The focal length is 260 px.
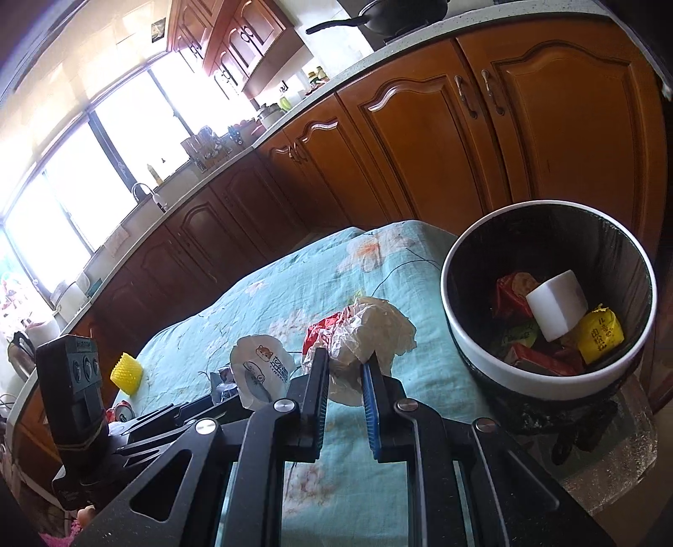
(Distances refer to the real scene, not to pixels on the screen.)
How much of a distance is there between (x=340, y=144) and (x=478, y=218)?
54.2cm

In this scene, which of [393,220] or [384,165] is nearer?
[384,165]

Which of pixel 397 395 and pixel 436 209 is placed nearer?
pixel 397 395

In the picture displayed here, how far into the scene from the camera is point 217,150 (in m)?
1.469

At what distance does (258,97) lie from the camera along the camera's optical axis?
1.673 meters

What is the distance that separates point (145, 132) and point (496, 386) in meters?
2.406

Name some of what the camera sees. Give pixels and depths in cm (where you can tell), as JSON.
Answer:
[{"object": "trash bin", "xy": [543, 380], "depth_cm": 10.3}, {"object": "yellow ribbed cup", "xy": [126, 373], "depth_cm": 40.9}, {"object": "red can", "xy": [119, 410]}, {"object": "white block", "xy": [555, 305], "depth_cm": 15.9}]

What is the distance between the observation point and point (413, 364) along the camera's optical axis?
18.1 cm

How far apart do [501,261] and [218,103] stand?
2.316m

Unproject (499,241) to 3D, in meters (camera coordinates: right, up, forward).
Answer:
(0.161, 0.047, 0.226)

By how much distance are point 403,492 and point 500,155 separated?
64.5 centimetres

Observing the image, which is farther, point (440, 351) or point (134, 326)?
point (134, 326)

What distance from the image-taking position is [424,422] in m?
0.068

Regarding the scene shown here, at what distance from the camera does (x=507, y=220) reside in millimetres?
216

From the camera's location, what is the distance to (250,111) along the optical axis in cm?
164.1

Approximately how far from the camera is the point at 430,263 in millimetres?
267

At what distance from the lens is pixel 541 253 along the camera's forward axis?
217 mm

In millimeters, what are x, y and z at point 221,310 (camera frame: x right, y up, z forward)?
(-228, -42, 452)
